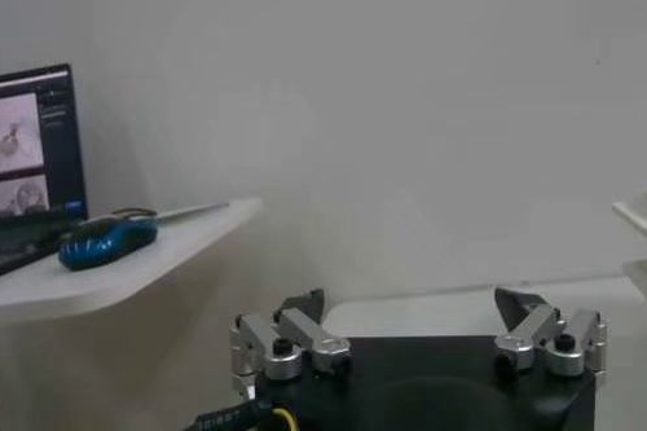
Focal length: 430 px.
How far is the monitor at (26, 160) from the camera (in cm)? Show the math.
Real span ≈ 21.5 cm
Edge pixels: (23, 71), (28, 212)
Span in pixels = sqrt((28 - 23)^2 + (212 - 71)^2) = 141 px
Depth = focal length * real span / span in pixels = 430 * 21.5 / 141 = 65.6 cm
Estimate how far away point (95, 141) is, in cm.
74.2
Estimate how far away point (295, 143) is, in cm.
69.2
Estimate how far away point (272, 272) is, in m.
0.745
